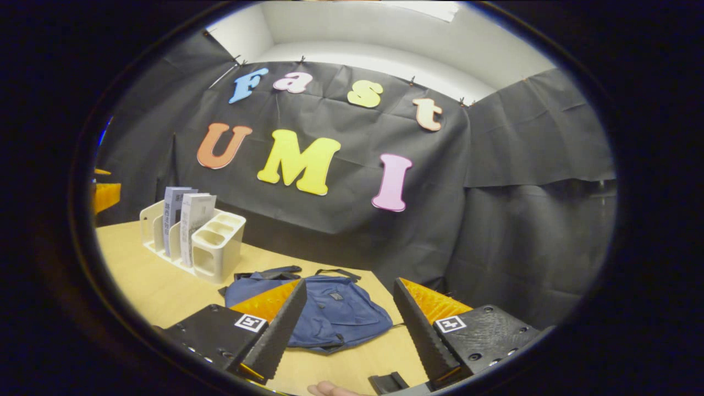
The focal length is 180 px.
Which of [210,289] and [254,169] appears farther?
[254,169]

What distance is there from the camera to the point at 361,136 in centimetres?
83.3

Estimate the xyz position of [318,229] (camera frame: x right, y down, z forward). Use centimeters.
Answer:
(-13.3, 7.5, 79.3)

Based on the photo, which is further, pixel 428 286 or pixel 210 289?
pixel 428 286

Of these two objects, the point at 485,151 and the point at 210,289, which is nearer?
the point at 210,289

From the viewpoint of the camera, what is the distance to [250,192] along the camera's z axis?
2.547ft

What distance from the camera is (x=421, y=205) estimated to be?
82.2cm

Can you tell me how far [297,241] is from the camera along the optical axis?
0.793m

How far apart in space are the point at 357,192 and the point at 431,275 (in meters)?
0.598

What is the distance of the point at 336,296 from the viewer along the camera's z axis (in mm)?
472

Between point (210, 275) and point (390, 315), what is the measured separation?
1.835 ft

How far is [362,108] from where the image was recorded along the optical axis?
0.828 metres

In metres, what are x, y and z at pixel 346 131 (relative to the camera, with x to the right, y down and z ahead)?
(-0.012, -0.480, 0.831)

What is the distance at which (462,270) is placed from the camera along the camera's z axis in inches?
26.99

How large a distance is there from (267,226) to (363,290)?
536 mm

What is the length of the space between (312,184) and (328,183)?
0.242 feet

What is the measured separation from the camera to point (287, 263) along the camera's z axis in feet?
2.405
